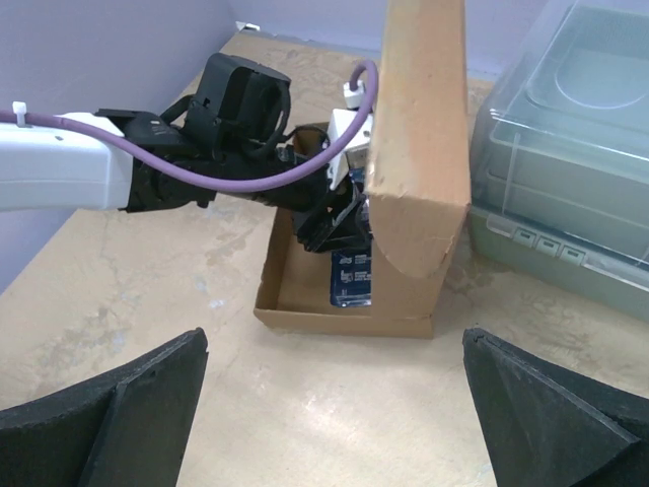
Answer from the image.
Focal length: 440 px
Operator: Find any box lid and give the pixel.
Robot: (420, 152)
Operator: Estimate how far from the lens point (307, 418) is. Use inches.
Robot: about 17.6 inches
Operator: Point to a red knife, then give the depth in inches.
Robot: red knife not visible
